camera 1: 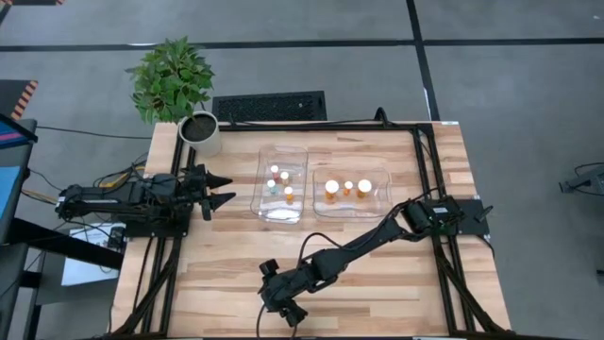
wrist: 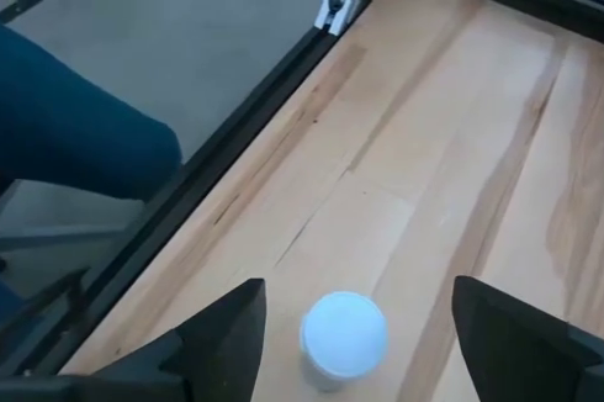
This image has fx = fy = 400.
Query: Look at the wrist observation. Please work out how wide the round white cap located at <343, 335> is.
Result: about 0.025 metres
